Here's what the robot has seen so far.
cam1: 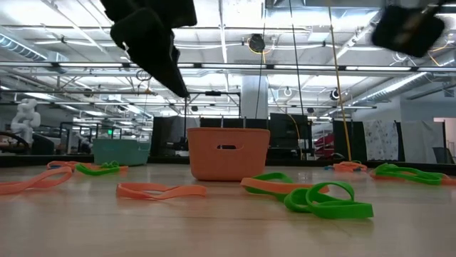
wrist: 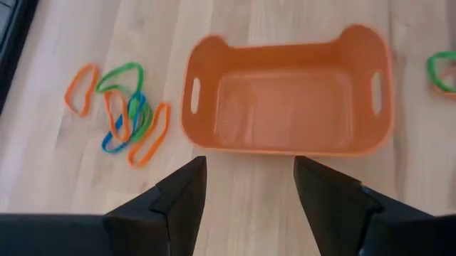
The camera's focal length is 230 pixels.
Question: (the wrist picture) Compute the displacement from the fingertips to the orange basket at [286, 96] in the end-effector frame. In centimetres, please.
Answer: 4.5 cm right, then 0.9 cm up, then 13.0 cm forward.

